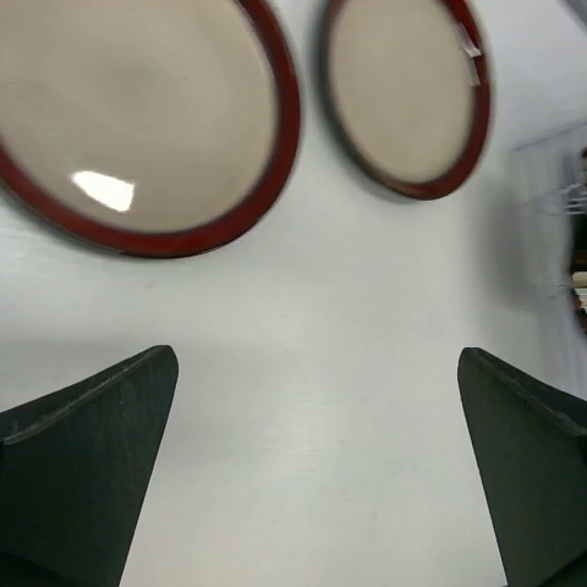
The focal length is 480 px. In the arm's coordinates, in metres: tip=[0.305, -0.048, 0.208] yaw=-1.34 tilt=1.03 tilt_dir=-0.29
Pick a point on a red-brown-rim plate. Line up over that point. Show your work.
Red-brown-rim plate: pixel (232, 225)
Where the gripper would land: (134, 317)
Error right in the picture ≈ 0.057 m
Error up in the picture ≈ 0.059 m
Picture right, in the arm's axes = (cos(yaw), sin(yaw)) = (cos(-1.34), sin(-1.34)) = (0.229, -0.973)
Picture up, in the arm's axes = (-sin(yaw), cos(yaw)) = (0.973, 0.229)
Move = error right × picture right + error up × picture up = 0.057 × (0.229, -0.973) + 0.059 × (0.973, 0.229) = (0.070, -0.042) m
Target = tip + move = (0.305, -0.048) + (0.070, -0.042) = (0.375, -0.090) m
Distance to move = √(0.070² + (-0.042)²) = 0.082 m
Lined up already (within 0.02 m)? 0.082 ≥ 0.02, so no
